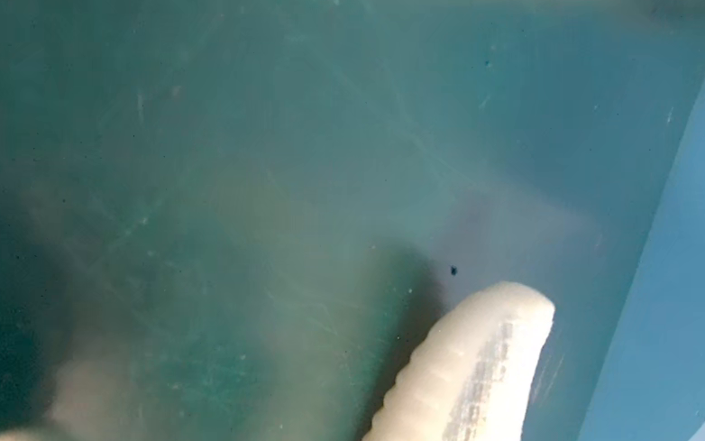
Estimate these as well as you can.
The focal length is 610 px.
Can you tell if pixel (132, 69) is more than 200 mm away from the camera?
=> no
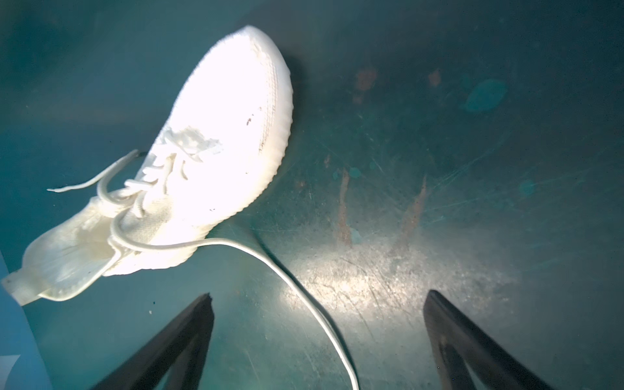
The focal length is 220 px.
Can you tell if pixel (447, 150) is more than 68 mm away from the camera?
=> yes
